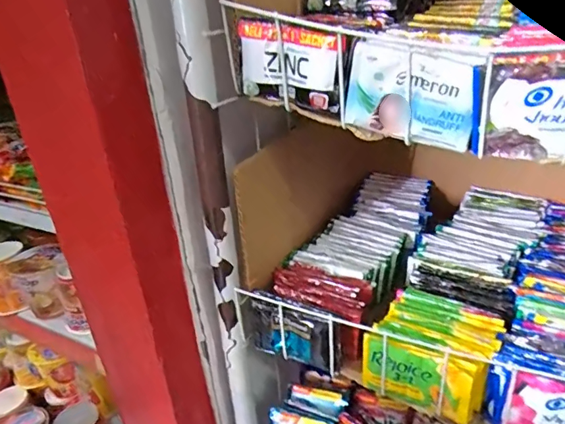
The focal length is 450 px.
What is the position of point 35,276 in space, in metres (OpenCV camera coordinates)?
(-0.452, 0.118, 0.820)

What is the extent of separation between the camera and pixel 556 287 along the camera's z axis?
0.451 metres

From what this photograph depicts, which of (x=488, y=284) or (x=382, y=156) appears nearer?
(x=488, y=284)

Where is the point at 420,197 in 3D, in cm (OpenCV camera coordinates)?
(19.7, -2.1, 64.1)

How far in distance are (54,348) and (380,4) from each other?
857 millimetres

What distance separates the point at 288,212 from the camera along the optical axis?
23.99 inches

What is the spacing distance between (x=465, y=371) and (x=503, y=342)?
0.172 feet

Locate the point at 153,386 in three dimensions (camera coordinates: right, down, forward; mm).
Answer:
(-260, 352, 907)

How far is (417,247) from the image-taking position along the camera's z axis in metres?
0.543

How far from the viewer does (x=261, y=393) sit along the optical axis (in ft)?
2.020

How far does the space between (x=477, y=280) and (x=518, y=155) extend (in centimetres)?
20.6

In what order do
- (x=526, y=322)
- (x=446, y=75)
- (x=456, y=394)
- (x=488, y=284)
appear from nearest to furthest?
(x=446, y=75) → (x=456, y=394) → (x=526, y=322) → (x=488, y=284)

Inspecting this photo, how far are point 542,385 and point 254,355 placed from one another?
351 millimetres

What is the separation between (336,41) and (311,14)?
131mm

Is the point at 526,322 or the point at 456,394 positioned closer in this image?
the point at 456,394

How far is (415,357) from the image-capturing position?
0.386 m

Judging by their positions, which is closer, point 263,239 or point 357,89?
point 357,89

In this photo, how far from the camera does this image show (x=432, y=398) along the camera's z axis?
15.23 inches

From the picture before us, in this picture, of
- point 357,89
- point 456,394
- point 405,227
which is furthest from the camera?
point 405,227

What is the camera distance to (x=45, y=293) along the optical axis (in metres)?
0.841

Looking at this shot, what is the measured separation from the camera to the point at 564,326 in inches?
15.68

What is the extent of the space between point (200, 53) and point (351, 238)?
29.3 cm

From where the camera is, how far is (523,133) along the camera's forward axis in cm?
28.9
